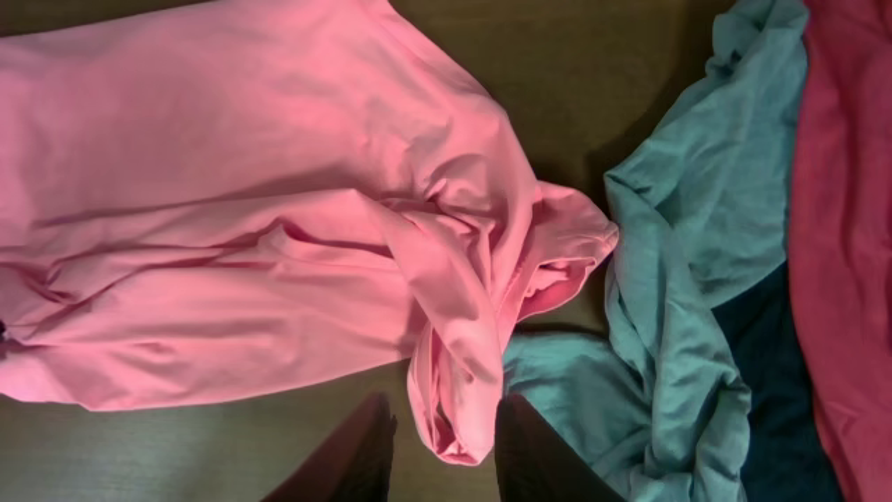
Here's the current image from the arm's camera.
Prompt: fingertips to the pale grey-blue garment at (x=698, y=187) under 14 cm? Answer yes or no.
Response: No.

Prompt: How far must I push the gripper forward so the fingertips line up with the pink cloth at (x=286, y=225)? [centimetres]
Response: Roughly 25.2 cm ahead of the tips.

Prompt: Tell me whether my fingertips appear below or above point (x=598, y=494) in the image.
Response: In the image, the fingertips are above point (x=598, y=494).

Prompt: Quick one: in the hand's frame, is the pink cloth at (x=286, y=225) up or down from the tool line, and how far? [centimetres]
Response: It's 5.6 cm down in the gripper's frame.

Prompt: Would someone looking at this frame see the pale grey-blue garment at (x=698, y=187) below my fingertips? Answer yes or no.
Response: No.

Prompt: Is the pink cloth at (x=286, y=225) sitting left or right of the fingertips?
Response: Left, that's it.

